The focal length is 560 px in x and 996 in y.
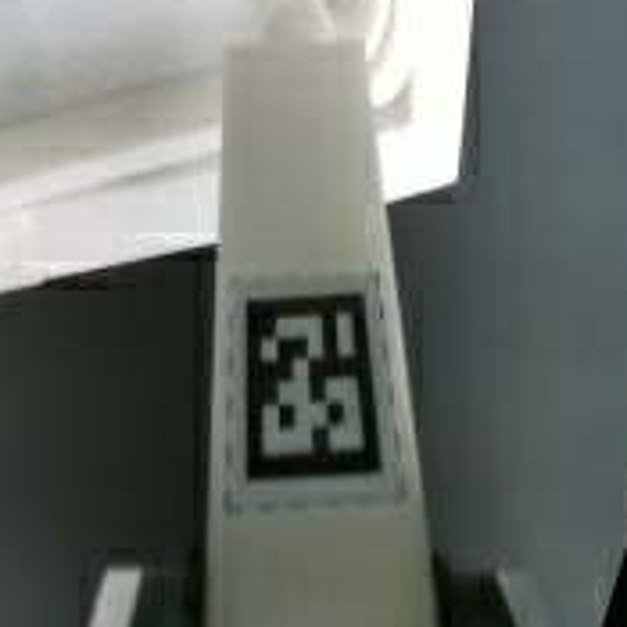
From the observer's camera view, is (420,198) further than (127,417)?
No

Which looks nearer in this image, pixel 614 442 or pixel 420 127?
pixel 420 127

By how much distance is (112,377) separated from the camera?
29.2 cm

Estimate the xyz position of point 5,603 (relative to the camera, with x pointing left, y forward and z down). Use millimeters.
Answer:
(196, 353, 104)

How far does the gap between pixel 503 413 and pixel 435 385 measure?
0.046 meters

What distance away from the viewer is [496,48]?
0.245 meters

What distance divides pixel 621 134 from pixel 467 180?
7.1 centimetres

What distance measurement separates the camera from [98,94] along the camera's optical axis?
227mm

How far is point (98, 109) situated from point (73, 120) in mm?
10

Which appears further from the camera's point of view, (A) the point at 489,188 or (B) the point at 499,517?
(B) the point at 499,517

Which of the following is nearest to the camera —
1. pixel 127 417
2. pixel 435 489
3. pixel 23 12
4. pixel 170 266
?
pixel 23 12

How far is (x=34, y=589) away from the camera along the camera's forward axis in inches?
13.84

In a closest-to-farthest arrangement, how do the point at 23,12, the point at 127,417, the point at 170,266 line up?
the point at 23,12, the point at 170,266, the point at 127,417

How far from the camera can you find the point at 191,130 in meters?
0.213

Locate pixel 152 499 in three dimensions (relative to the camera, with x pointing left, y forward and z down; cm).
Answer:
(9.6, 33.2, 6.2)

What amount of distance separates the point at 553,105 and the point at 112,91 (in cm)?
19.1

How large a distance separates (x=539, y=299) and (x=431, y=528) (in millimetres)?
115

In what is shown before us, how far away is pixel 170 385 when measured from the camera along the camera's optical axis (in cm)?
29.8

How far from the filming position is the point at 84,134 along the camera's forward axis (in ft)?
0.713

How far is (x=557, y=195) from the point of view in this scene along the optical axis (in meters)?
0.279

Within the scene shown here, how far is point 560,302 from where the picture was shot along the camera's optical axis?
0.307m

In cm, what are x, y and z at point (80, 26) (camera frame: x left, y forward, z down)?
(9.0, 21.6, -6.3)

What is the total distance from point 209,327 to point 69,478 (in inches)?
4.07
